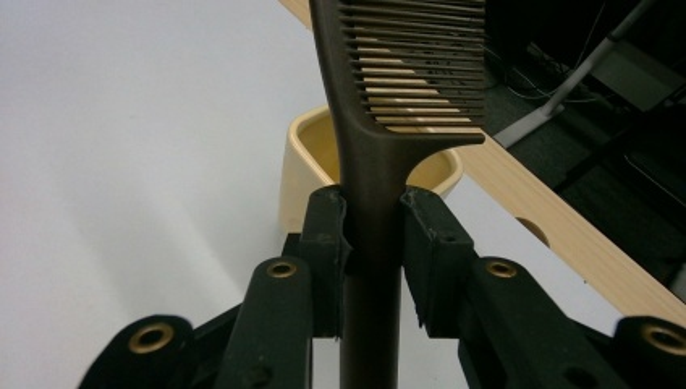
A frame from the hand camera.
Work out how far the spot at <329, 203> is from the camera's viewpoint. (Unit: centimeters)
The camera is 9.3 centimeters from the spot at <329, 203>.

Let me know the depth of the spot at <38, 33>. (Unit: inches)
Estimated at 13.2 inches.

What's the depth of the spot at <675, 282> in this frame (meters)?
Close to 1.182 meters.

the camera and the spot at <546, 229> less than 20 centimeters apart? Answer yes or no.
no

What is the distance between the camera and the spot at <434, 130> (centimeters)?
I'd say 10.0 centimeters.

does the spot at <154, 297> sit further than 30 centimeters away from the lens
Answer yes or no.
no

